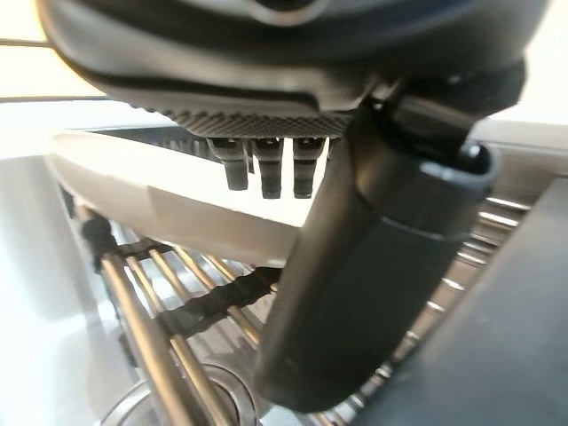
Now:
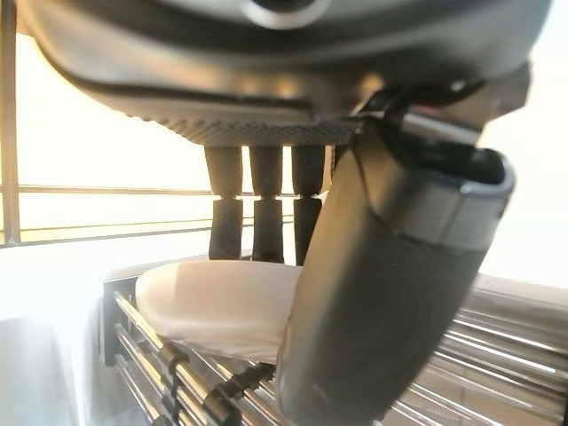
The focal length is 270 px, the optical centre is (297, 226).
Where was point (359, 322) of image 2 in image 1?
on the gripper
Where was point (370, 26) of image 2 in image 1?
on the gripper
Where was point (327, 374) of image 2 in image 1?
moved
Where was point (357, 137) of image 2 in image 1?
on the gripper
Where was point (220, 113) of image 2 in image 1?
on the gripper
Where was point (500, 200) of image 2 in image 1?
on the gripper
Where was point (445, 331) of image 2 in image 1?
on the gripper
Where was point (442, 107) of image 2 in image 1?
on the gripper
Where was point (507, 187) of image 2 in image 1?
on the gripper
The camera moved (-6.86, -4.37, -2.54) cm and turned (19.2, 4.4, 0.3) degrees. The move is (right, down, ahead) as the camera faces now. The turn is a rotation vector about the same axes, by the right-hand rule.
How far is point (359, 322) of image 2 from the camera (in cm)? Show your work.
In image 1: it moves with the camera, so can't triangulate
Depth by eye ≈ 6.3 cm
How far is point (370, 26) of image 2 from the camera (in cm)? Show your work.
In image 1: it moves with the camera, so can't triangulate
Depth by eye ≈ 4.1 cm
